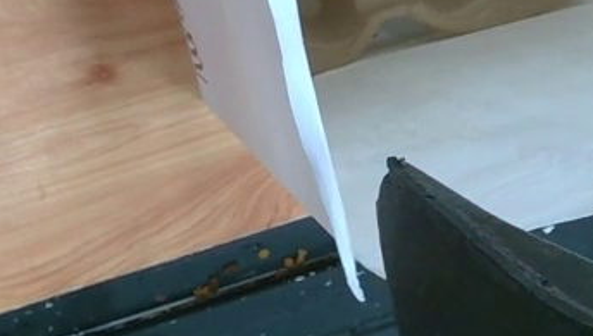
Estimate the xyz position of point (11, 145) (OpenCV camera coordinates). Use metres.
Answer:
(-0.158, -0.012, 0.396)

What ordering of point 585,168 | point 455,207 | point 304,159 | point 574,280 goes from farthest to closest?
point 585,168 > point 304,159 > point 455,207 > point 574,280

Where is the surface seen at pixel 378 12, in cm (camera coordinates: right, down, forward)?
(4.2, -8.1, 39.1)

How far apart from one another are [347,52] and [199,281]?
0.549 ft

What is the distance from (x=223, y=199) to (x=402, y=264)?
0.995 ft

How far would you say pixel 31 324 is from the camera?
0.430 meters

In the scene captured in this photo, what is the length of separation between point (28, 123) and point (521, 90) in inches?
10.01

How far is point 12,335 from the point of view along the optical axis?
42.9 centimetres

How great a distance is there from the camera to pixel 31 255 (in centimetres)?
41.4

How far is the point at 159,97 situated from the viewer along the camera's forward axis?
0.411m

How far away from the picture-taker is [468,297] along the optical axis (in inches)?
4.26

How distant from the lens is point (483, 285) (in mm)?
103

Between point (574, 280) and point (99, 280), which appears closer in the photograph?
point (574, 280)

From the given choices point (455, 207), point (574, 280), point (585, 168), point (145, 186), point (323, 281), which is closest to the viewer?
point (574, 280)

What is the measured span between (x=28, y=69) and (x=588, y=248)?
1.188 feet

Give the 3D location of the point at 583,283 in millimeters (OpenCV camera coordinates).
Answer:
(33, 13, 94)

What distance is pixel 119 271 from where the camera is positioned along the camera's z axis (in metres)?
0.430

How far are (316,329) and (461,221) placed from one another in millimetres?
365

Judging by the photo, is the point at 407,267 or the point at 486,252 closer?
the point at 486,252

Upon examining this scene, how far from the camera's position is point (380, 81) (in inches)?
13.76

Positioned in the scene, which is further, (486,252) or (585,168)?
(585,168)

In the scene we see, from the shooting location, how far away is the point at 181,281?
452mm

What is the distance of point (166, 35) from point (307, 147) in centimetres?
25.5
